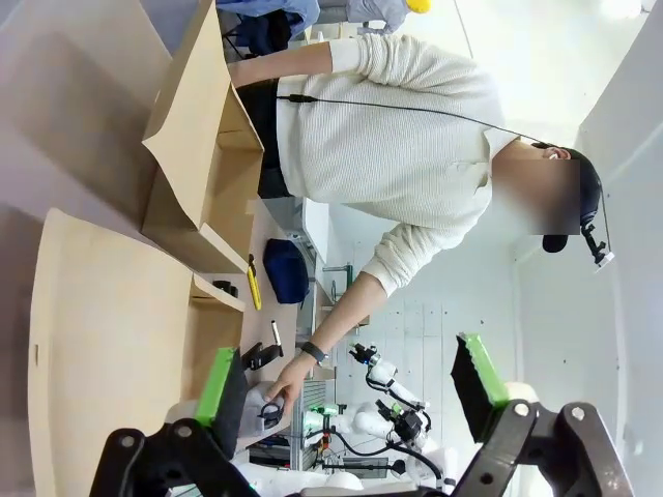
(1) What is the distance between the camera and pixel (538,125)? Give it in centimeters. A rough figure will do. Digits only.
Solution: 290
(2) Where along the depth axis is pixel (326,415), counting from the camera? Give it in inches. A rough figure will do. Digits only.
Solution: 84
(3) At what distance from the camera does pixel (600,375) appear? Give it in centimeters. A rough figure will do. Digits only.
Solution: 239
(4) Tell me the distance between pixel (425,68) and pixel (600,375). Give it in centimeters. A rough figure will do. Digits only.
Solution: 293
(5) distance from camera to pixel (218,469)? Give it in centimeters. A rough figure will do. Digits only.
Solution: 8
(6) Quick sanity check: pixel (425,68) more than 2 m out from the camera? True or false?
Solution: false
